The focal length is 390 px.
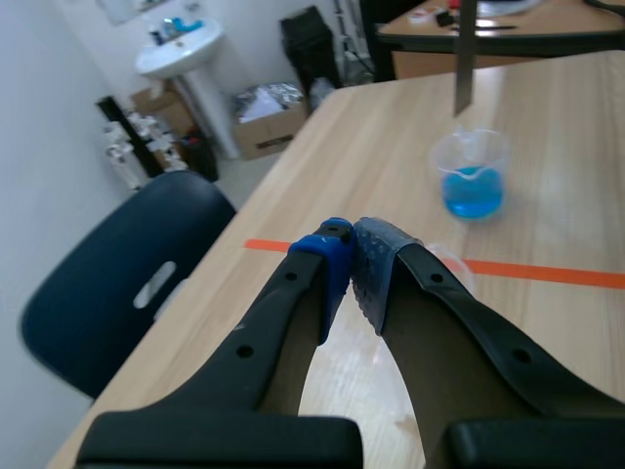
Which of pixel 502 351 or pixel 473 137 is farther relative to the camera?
pixel 473 137

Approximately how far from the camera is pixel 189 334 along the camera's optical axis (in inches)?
20.66

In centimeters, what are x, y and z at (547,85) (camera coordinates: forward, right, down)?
(68.6, 41.8, -28.2)

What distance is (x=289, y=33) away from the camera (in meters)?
2.366

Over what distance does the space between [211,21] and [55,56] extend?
91.0 cm

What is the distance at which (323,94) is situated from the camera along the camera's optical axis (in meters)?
2.505

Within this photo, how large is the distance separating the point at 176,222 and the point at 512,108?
25.99 inches

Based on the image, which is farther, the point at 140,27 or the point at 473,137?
the point at 140,27

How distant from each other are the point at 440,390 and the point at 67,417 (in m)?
1.960

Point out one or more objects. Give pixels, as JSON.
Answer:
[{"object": "blue beaker", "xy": [472, 176]}]

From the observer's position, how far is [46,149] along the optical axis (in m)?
1.957

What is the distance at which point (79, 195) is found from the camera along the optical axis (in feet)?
6.645

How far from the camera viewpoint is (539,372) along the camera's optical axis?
0.061 metres

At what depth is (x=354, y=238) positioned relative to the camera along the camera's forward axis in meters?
0.123

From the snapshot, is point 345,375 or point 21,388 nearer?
point 345,375

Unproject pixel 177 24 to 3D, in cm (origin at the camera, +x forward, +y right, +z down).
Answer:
(234.6, -85.4, -133.7)

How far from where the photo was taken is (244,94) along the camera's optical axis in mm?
2651

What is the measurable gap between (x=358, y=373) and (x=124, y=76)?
8.929ft
